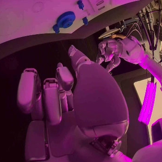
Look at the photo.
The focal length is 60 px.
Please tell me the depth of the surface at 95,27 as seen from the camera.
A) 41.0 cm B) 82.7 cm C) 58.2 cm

A

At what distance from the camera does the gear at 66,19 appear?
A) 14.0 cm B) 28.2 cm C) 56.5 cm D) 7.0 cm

A

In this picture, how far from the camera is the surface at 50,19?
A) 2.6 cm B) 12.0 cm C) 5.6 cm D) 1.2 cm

B

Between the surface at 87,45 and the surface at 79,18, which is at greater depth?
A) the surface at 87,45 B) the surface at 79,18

A

